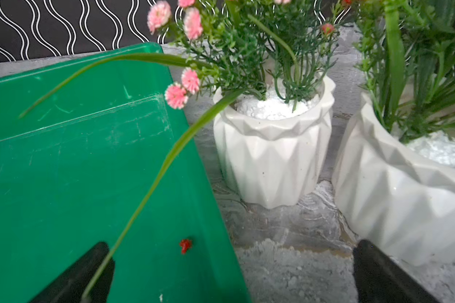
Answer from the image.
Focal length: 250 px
Q1. you need to point at the potted gypsophila at (426,101) - up or down in your camera picture?
A1. up

Q2. What's the range from the camera to the green box at (12,190) (meters)? Leave out the unit.
A2. 0.219

Q3. Should you shift left or right to be lined up with the green box at (12,190)?
A3. left

Q4. how far left-right is the potted gypsophila at (426,101) relative to the hand
Answer in meters.
A4. 0.110 right

Q5. how far ahead along the gripper direction is the potted gypsophila at (426,101)
Answer in meters. Leave out the unit.
A5. 0.071

